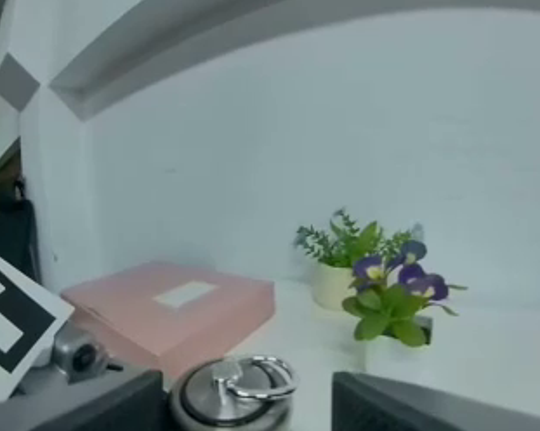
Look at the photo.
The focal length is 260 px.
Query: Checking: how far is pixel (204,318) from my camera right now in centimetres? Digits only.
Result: 30.2
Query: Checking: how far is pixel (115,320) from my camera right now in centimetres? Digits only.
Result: 28.3
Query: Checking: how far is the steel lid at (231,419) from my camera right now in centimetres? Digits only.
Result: 7.0
